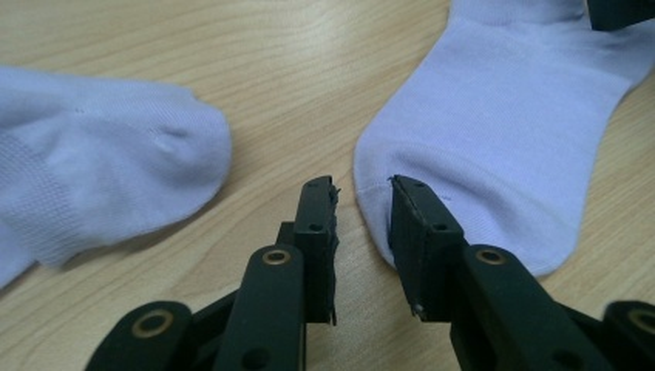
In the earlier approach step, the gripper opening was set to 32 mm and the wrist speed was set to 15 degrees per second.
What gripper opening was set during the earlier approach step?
32 mm
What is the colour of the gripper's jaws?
Black
Compare the depth of point [161, 237] and point [495, 53]. Which is farther?
point [495, 53]
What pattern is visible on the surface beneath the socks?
The surface displays a light wood-grain pattern.
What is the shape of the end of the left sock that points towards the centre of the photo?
Rounded
